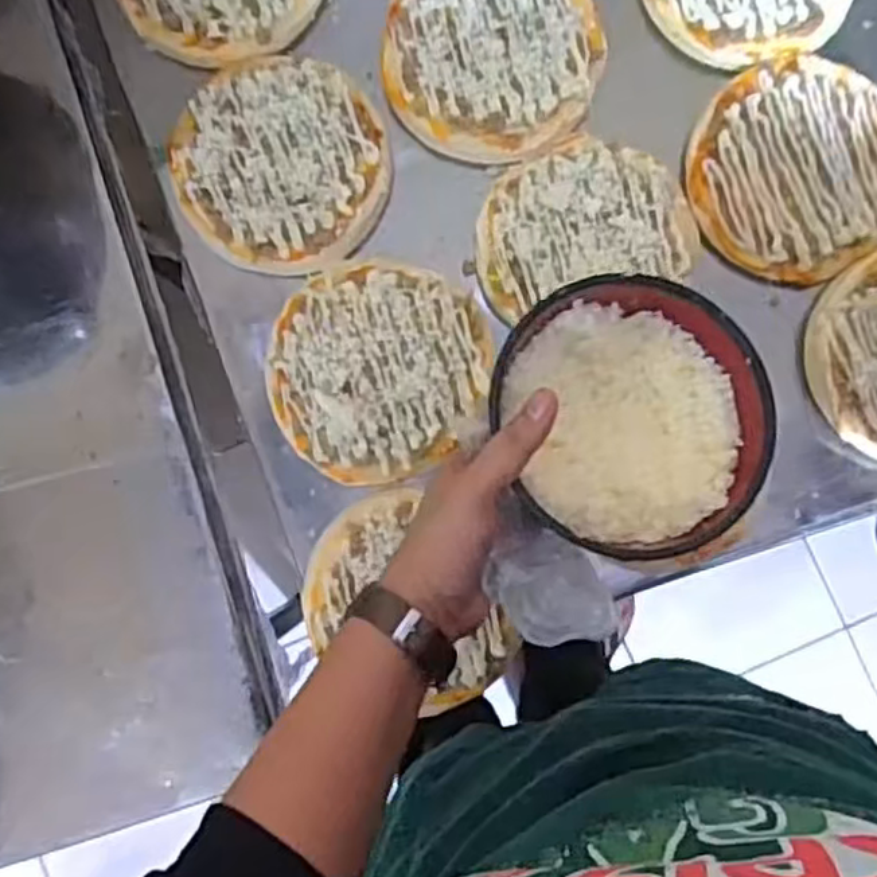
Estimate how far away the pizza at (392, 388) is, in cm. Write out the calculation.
Endpoints: (264, 368), (493, 368)
True size: about 15.4 cm
Size in pixels = 493 - 264 = 229 px
Focal length: about 890 px
Depth = focal length * true size / size in pixels = 890 * 15.4 / 229 = 59.9 cm
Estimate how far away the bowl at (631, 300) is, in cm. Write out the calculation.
Endpoints: (488, 418), (777, 418)
True size: about 15.1 cm
Size in pixels = 777 - 488 = 289 px
Depth = focal length * true size / size in pixels = 890 * 15.1 / 289 = 46.5 cm
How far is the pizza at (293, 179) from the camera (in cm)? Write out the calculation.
Endpoints: (167, 165), (392, 165)
True size: about 15.6 cm
Size in pixels = 392 - 167 = 225 px
Depth = focal length * true size / size in pixels = 890 * 15.6 / 225 = 61.7 cm
